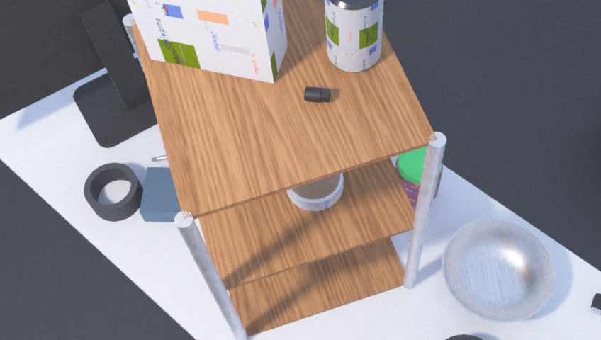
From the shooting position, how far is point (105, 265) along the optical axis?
7.271ft

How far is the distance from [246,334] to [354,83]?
1.724ft

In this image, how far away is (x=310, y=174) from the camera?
32.28 inches

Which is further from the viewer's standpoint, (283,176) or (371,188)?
(371,188)

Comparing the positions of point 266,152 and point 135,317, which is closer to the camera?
point 266,152

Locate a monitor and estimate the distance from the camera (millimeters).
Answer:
[70,54], 1296 millimeters

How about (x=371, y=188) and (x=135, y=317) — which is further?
(x=135, y=317)

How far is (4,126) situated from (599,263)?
5.429 feet

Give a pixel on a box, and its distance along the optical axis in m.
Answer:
(159, 196), 1.323 m

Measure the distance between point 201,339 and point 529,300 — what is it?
557 mm

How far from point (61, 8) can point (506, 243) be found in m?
0.858

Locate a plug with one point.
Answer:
(317, 94)

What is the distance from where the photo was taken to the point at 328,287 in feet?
4.120

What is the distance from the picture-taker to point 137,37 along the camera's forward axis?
3.059 feet

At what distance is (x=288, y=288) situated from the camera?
1.259 meters

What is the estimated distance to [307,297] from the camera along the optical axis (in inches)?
49.18

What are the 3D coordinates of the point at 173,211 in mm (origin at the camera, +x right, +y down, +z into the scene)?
(-229, 75, 1307)

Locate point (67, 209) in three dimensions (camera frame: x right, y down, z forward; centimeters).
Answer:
(-44.2, 7.5, 137.1)

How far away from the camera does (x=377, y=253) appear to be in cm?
128.0

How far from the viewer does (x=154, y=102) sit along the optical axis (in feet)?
2.892
